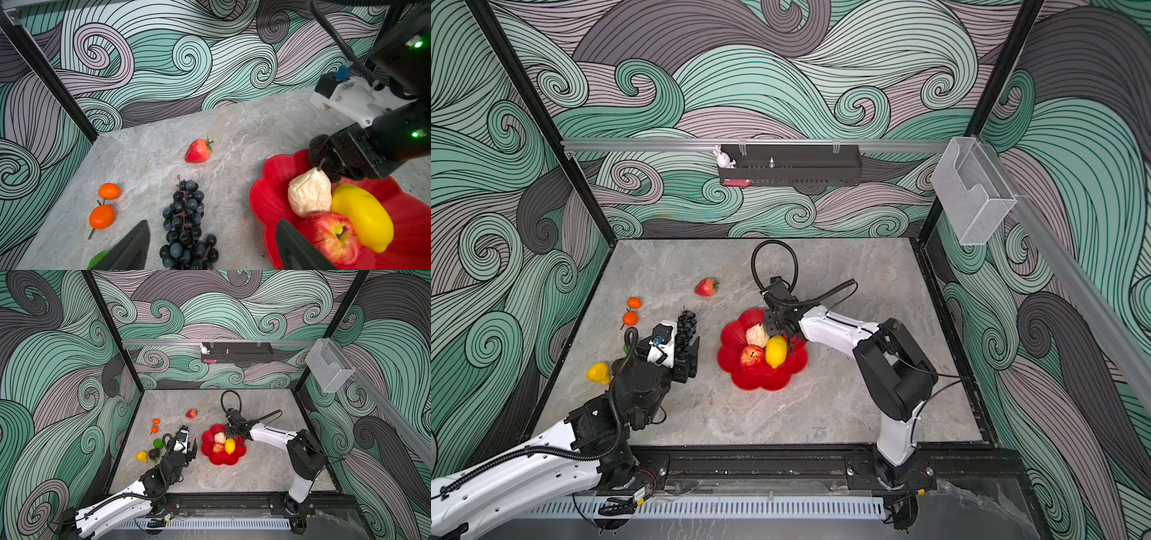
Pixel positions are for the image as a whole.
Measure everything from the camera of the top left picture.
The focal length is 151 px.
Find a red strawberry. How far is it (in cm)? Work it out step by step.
Position in the image: (197, 152)
Opposite edges: (187, 150), (211, 150)
Apparent size = 211 − 187 = 24 px
True size ≈ 6.5 cm
Distance = focal length × true size ÷ apparent size = 151 × 6.5 ÷ 24 = 40.9 cm
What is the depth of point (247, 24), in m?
0.503
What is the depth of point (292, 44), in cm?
56.5
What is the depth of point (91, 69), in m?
0.492
